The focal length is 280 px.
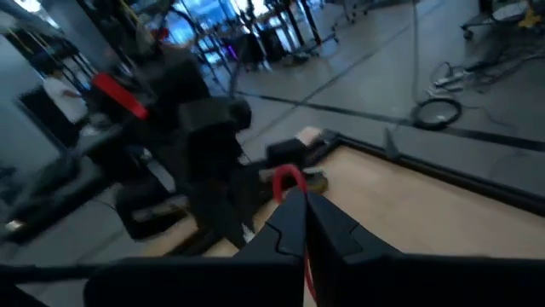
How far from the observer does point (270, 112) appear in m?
3.168

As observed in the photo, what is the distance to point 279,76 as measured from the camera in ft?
13.768

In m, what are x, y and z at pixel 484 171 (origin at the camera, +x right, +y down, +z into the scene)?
(1.006, 0.083, 1.322)

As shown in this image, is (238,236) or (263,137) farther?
(263,137)

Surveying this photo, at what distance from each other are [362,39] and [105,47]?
3.650 metres

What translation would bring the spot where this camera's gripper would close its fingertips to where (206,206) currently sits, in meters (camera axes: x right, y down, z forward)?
(-0.074, 0.030, 0.146)

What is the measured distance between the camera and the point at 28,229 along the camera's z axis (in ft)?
2.527

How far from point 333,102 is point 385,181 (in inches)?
86.98

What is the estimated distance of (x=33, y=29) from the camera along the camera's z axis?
12.273 ft

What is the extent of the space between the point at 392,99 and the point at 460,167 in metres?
0.982

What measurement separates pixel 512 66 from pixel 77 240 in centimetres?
389.0

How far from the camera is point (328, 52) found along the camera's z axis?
13.275ft

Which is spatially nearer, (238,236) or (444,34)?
(238,236)

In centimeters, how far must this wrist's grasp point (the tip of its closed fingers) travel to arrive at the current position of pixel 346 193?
49.6

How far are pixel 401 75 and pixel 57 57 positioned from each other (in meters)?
4.430

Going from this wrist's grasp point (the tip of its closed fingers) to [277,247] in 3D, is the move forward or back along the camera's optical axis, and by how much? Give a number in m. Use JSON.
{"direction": "back", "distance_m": 0.047}

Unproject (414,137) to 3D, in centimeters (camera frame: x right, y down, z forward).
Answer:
(88.0, -10.6, 174.6)

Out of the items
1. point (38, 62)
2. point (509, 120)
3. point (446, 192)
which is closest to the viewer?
point (446, 192)

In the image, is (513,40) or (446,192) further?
(513,40)

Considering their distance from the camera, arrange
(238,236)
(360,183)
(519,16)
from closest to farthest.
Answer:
(238,236)
(360,183)
(519,16)

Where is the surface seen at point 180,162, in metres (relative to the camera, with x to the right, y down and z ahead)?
(-0.096, 0.008, 0.278)

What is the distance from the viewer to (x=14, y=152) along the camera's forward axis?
13.161 feet

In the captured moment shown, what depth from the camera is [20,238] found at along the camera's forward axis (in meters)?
0.767

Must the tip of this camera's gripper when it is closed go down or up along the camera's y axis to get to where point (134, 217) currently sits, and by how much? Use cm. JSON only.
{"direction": "down", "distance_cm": 3.8}

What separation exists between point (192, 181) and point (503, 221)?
0.436 m

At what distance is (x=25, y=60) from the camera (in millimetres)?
3887

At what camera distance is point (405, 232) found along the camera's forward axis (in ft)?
1.476
